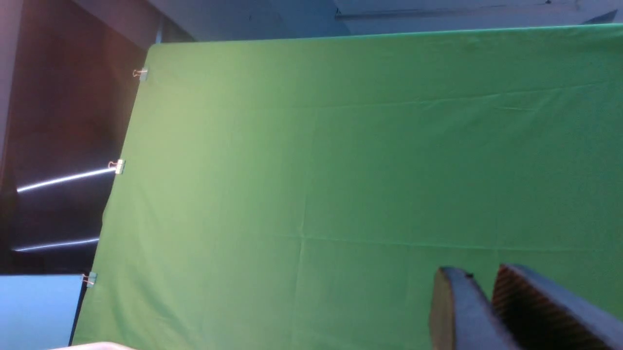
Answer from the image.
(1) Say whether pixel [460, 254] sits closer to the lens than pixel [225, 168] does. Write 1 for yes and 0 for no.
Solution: 1
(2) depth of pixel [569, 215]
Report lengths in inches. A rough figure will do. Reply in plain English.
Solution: Roughly 25 inches from the viewpoint.
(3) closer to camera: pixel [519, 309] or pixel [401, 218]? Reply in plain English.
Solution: Pretty sure it's pixel [519, 309].
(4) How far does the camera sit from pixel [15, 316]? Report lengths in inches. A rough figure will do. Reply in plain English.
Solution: It's 41 inches away.
